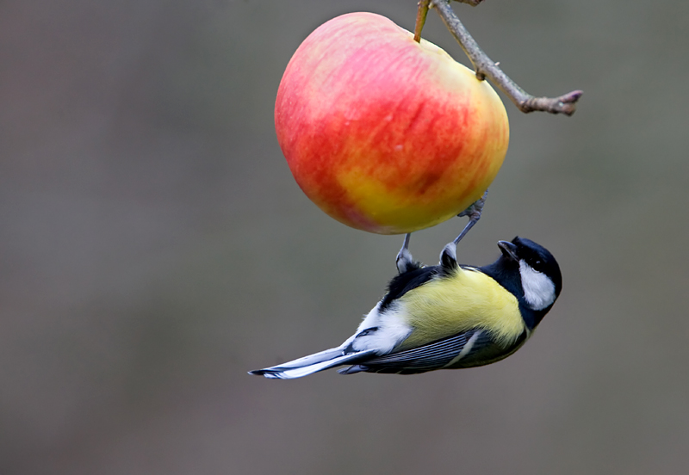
**What's the range from the camera to the apple @ 387,126?
[A] 6 in
[B] 12 in**
B

**will need to grip the apple @ 387,126, how wide is it
Roughly is fine.**
3 in

